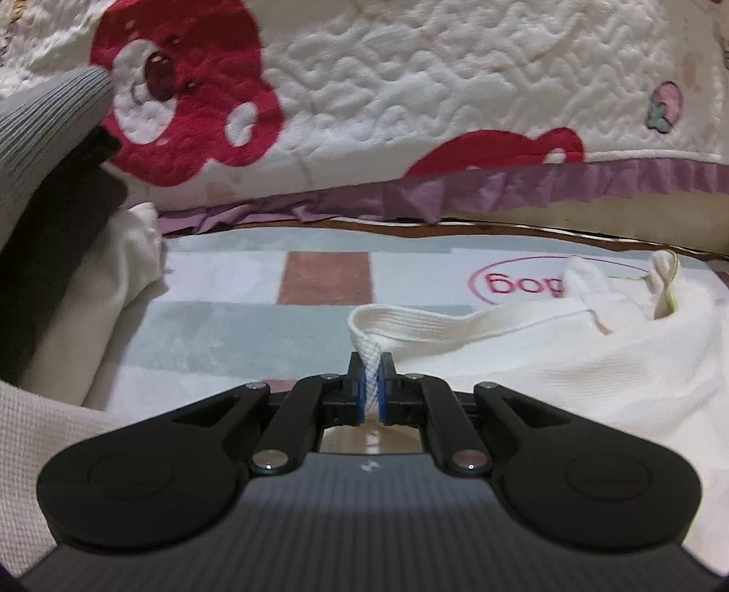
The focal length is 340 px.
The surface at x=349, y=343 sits 0.212 m from the camera.
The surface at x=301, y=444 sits 0.066 m from the camera.
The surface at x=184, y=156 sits 0.277 m from the camera.
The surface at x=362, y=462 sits 0.061 m from the camera.
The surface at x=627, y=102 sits 0.244 m from the camera.
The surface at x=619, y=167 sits 0.289 m from the camera.
